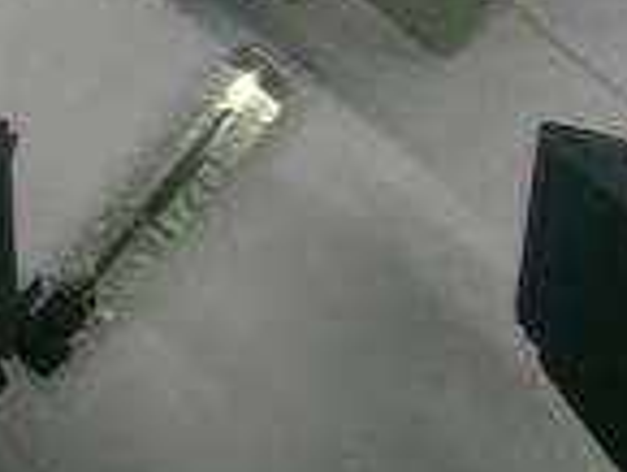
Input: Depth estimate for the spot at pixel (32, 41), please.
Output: About 13.4 cm from the camera.
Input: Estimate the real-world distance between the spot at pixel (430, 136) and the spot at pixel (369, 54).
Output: Approximately 1.5 cm.
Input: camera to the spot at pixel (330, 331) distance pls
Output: It's about 12.9 cm away.
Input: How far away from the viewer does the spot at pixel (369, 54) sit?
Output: Looks like 13.6 cm.
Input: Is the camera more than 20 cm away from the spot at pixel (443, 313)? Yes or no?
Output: No
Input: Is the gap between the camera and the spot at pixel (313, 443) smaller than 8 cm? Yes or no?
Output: No
